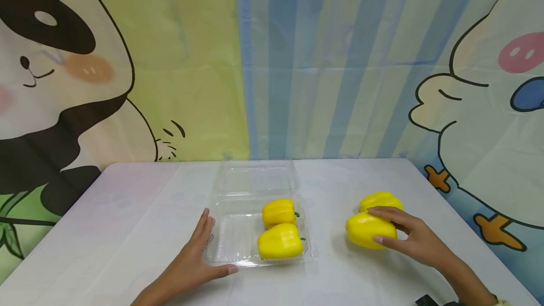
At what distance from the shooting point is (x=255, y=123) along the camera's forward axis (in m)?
0.582

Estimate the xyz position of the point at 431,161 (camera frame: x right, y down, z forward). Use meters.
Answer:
(0.520, 0.030, 0.654)

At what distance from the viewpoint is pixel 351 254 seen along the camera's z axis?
0.438 m

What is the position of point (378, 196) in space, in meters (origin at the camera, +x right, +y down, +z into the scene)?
(0.256, 0.115, 0.485)

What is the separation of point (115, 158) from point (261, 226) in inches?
20.31

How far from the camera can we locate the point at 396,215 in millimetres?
381

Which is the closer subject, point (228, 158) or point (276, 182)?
point (276, 182)

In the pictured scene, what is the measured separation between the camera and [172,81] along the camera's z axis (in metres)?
0.488

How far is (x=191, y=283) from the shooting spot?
0.328m

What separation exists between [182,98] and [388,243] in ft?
1.865

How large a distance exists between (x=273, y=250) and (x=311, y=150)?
1.223 feet

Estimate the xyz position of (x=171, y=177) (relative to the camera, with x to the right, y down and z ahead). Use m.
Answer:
(-0.303, 0.083, 0.620)

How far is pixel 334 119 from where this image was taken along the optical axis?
1.930 feet

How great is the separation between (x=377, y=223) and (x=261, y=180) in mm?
325

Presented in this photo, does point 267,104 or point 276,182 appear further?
point 276,182

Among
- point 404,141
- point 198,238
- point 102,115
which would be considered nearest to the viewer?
point 198,238

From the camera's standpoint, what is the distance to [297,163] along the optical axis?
67.7 centimetres

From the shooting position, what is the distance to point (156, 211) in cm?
52.0

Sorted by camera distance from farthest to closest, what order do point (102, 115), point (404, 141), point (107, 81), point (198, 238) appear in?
point (404, 141) → point (102, 115) → point (107, 81) → point (198, 238)

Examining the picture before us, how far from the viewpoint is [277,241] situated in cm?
39.3

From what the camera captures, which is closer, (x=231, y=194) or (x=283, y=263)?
(x=283, y=263)

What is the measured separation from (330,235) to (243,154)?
0.364m

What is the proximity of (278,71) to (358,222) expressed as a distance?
405 mm
